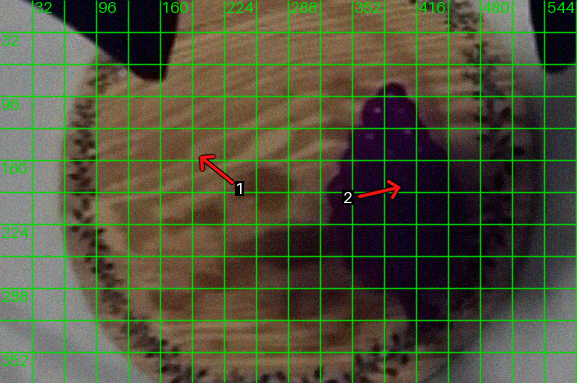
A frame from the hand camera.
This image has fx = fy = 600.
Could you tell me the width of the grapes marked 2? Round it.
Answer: 0.07 m.
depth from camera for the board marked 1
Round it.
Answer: 0.36 m.
